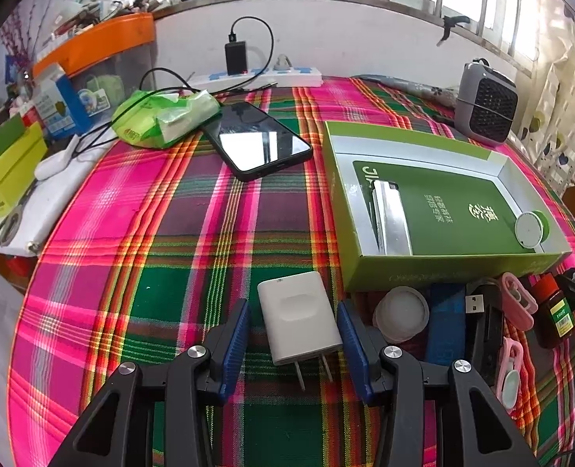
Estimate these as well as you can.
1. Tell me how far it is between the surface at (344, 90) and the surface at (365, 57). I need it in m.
0.164 m
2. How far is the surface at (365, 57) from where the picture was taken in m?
0.423 m
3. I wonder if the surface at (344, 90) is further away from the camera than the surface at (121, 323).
yes
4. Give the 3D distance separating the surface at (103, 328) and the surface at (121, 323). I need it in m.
0.015 m
